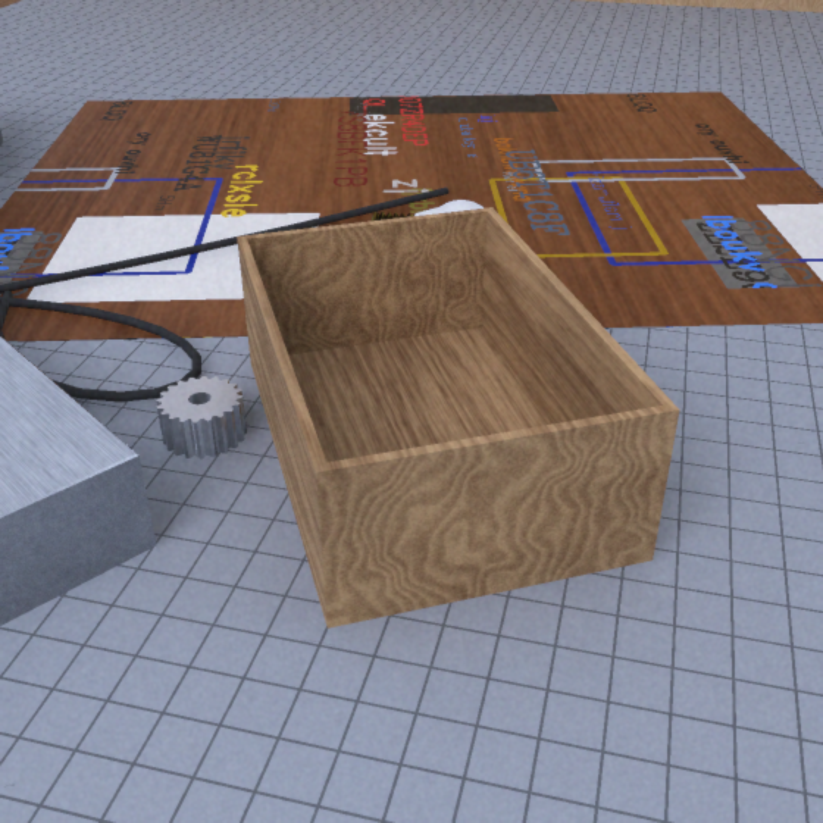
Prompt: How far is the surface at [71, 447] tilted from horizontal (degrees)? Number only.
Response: 0

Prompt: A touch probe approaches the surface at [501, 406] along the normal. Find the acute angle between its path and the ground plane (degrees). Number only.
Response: 90

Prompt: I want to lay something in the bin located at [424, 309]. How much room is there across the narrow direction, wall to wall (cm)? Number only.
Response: 8.1

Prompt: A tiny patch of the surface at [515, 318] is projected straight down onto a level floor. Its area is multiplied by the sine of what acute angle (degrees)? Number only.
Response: 0

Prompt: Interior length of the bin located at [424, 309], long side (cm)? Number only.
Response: 12.4

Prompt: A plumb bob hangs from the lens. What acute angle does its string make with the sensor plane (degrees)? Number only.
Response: 34

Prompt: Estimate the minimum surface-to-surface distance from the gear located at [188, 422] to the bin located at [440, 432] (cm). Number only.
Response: 0.7

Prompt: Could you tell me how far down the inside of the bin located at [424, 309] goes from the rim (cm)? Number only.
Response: 4.5

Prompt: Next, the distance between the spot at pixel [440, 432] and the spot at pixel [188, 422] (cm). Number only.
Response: 7.6

